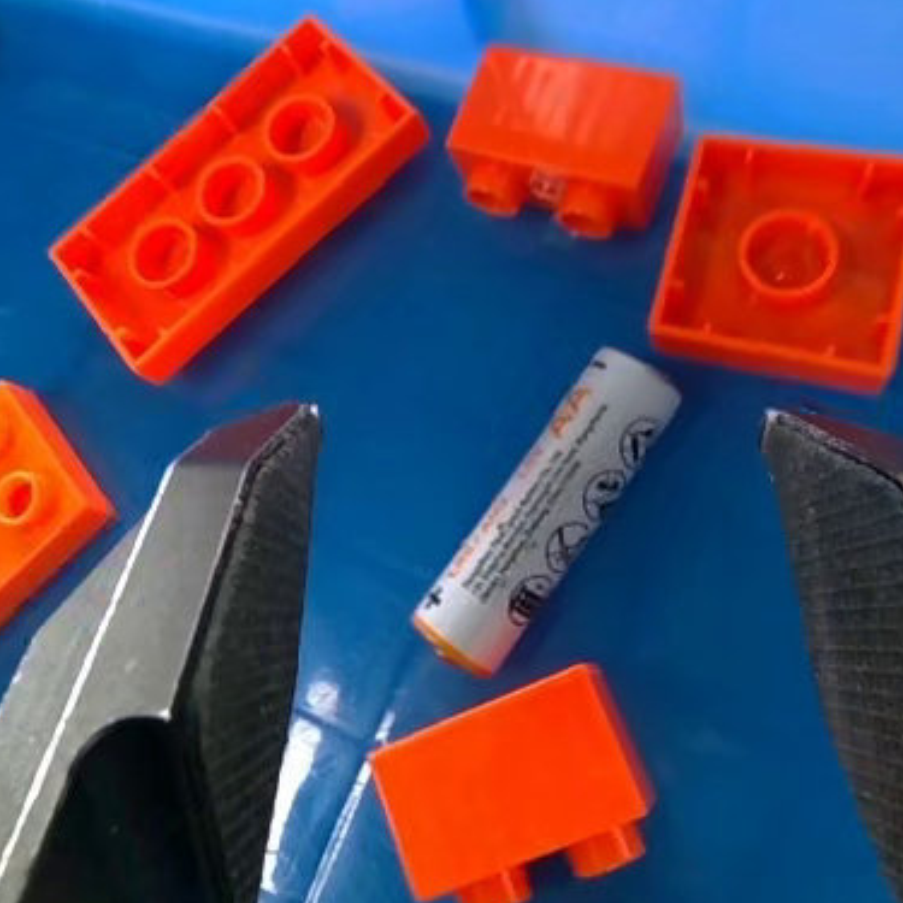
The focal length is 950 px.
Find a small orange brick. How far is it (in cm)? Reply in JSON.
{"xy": [514, 786], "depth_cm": 12.0}
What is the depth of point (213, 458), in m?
0.082
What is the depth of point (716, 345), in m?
0.132
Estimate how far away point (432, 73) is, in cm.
17.4
